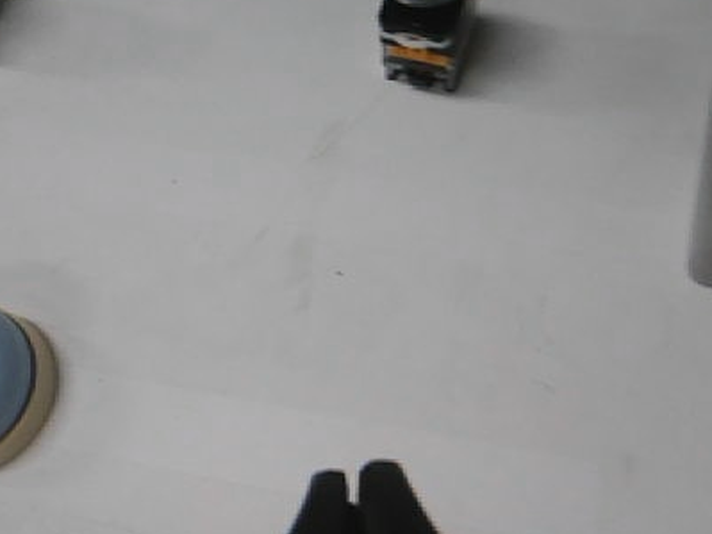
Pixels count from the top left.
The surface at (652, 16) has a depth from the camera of 36.2 cm.
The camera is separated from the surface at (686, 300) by 31.6 cm.
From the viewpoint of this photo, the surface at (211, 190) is 35.2 cm away.
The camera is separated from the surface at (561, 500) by 29.4 cm.
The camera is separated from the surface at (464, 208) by 33.9 cm.
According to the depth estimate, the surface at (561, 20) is 36.6 cm from the camera.
